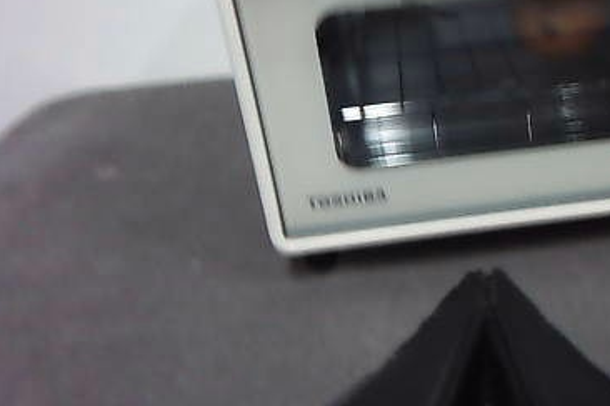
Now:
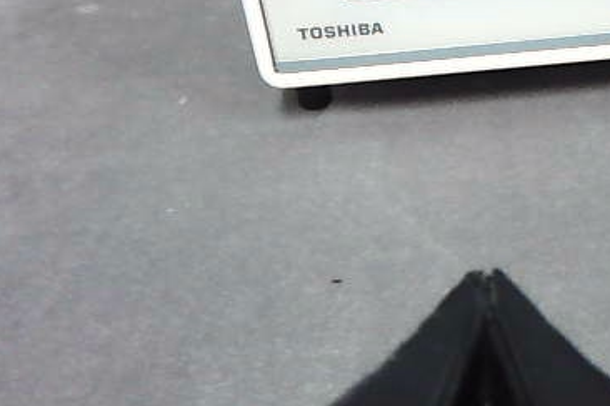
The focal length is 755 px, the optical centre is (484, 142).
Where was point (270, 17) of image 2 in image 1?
[282, 189]
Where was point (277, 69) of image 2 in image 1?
[287, 235]
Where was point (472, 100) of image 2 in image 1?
[472, 256]
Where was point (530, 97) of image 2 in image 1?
[527, 251]
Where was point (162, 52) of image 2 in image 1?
[177, 215]
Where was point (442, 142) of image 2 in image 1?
hidden
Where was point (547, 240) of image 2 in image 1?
hidden
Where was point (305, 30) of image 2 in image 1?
[314, 199]
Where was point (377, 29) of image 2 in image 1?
[381, 195]
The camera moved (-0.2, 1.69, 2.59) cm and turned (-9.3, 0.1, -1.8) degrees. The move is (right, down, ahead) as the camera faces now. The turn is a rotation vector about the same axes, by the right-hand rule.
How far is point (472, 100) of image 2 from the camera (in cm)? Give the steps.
Same point in image 1: (472, 256)
Lens distortion: small
Corrected for the turn = (472, 256) rotated by (9.3, -0.1, 1.8) degrees = (469, 132)
Shift in y = 132 − 100 = 32 px
Pixels from centre = 132 − 142 = -10 px
Depth = (focal length × move down − pixels from centre × move ahead) / shift = (755 × 1.69 − (-10) × 2.59) / 32 = (1275.95 − (-25.9)) / 32 = 1301.85 / 32 = 40.7 cm
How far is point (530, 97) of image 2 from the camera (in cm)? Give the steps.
Same point in image 1: (527, 251)
Lens distortion: small
Corrected for the turn = (527, 251) rotated by (9.3, -0.1, 1.8) degrees = (524, 129)
Shift in y = 129 − 97 = 32 px
Pixels from centre = 129 − 142 = -13 px
Depth = (focal length × move down − pixels from centre × move ahead) / shift = (755 × 1.69 − (-13) × 2.59) / 32 = (1275.95 − (-33.67)) / 32 = 1309.62 / 32 = 40.9 cm
